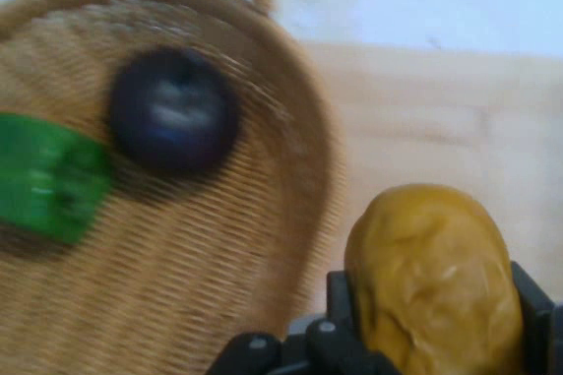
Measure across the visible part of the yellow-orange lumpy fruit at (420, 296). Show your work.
Real size ≈ 4.2 cm
Endpoints: (357, 312), (511, 275)
Apparent size = √((511 - 357)² + (312 - 275)²) = 158 px
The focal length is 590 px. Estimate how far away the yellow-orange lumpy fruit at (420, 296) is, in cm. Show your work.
Depth = focal length × real size / apparent size = 590 × 4.2 / 158 = 15.7 cm
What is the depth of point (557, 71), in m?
0.39
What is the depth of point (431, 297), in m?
0.15
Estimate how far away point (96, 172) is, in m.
0.36
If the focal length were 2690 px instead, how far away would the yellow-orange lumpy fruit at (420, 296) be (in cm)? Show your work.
Depth = focal length × real size / apparent size = 2690 × 4.2 / 158 = 71.5 cm
